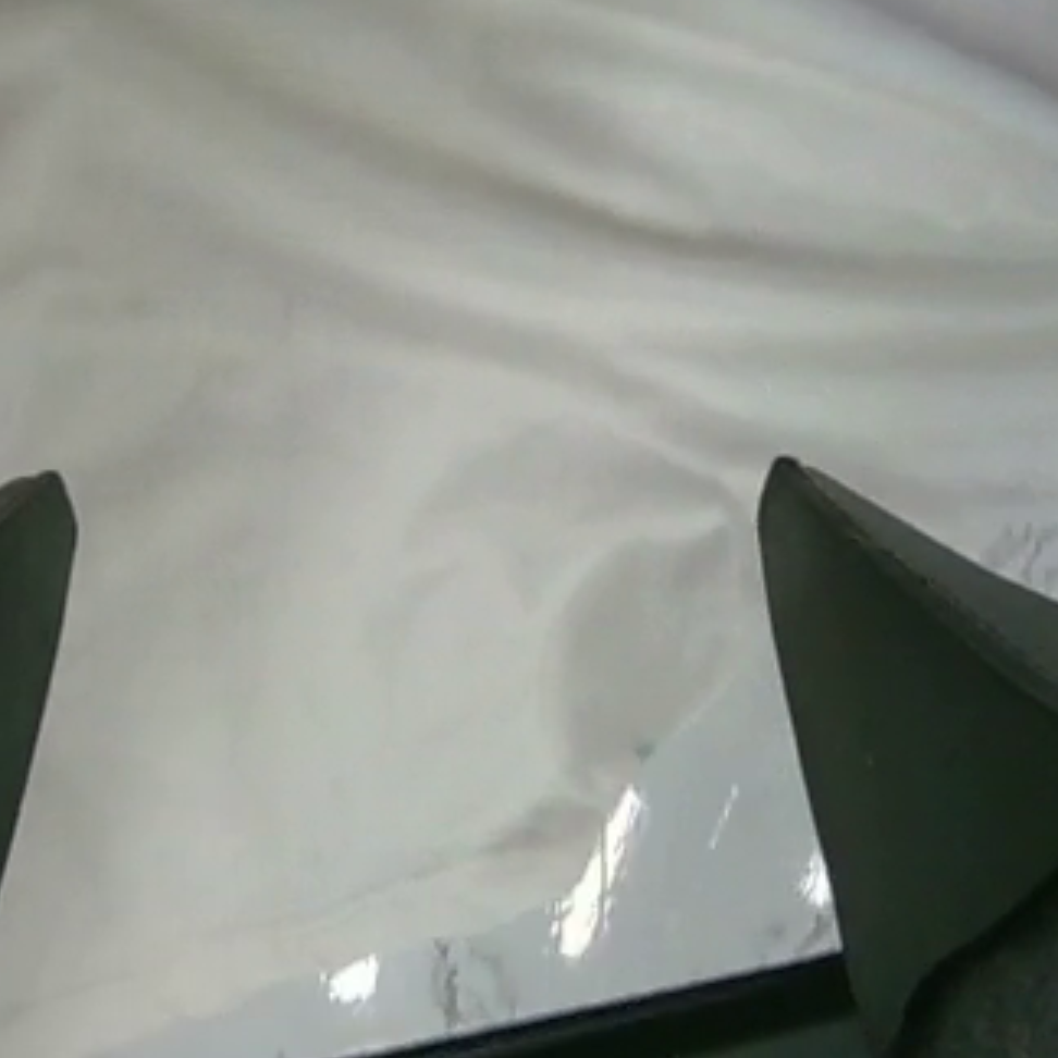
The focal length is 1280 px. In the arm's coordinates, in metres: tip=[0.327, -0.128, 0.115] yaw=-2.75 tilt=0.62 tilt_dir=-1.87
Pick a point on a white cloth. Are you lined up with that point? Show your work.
White cloth: pixel (422, 80)
Going straight down, the gripper lands at: (182, 238)
Offset right in the picture ~ 0.048 m
Offset up in the picture ~ 0.025 m
Picture right, in the arm's axes = (cos(yaw), sin(yaw)) = (cos(-2.75), sin(-2.75)) = (-0.924, -0.382)
Picture up, in the arm's axes = (-sin(yaw), cos(yaw)) = (0.382, -0.924)
Move = offset right * picture right + offset up * picture up = 0.048 * (-0.924, -0.382) + 0.025 * (0.382, -0.924) = (-0.035, -0.041) m
Goal = tip + move = (0.327, -0.128) + (-0.035, -0.041) = (0.292, -0.169) m
Length of the move = sqrt((-0.035)**2 + (-0.041)**2) = 0.054 m
Lined up (within 0.02 m)? 0.054 >= 0.02, so no
